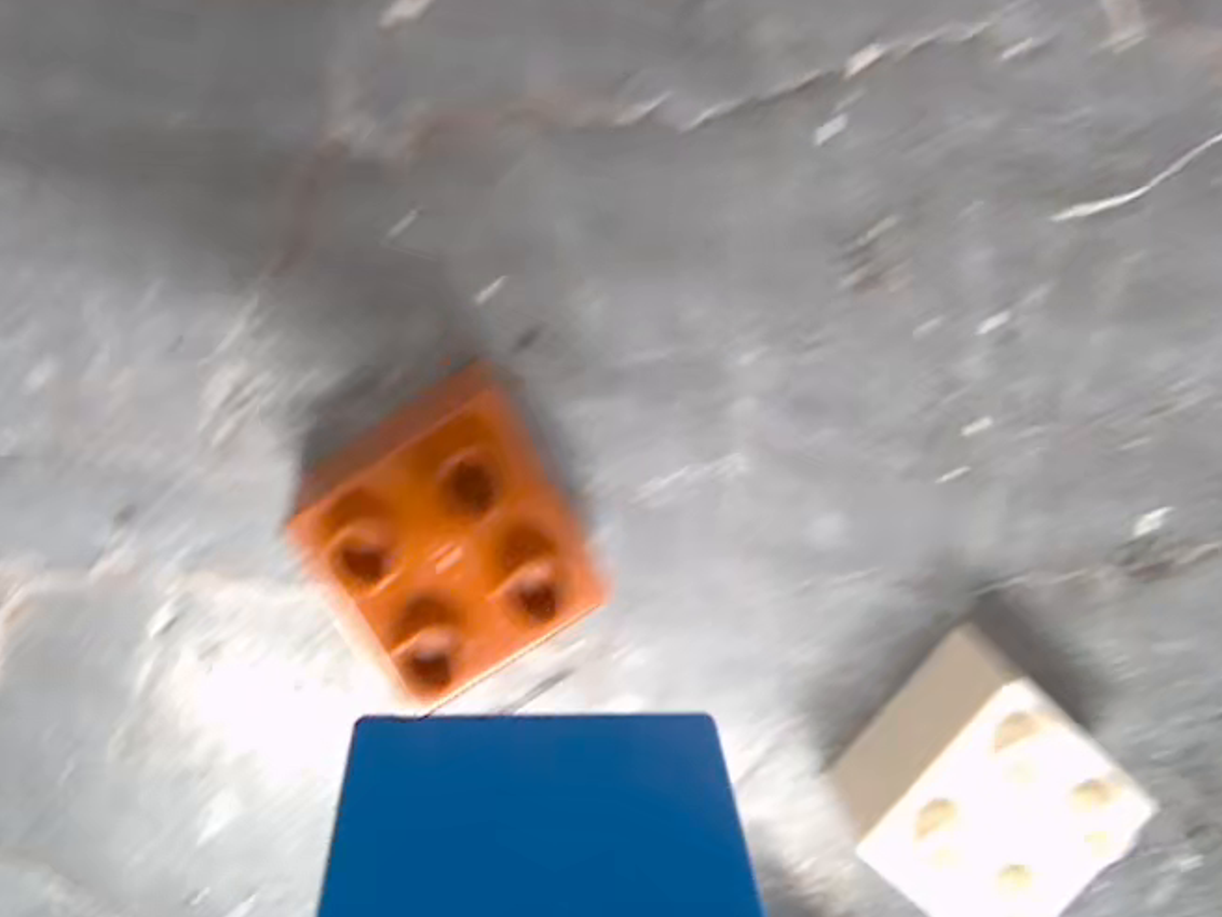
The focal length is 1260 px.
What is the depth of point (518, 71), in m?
0.168
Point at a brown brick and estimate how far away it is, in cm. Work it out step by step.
Position in the image: (451, 533)
Endpoints: (375, 432), (519, 653)
Apparent size = sqrt((519 - 375)**2 + (653 - 432)**2) = 264 px
Real size ~ 3.3 cm
Depth = focal length * real size / apparent size = 1260 * 3.3 / 264 = 15.8 cm
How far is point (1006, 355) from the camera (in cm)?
18.5
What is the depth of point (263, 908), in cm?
19.2
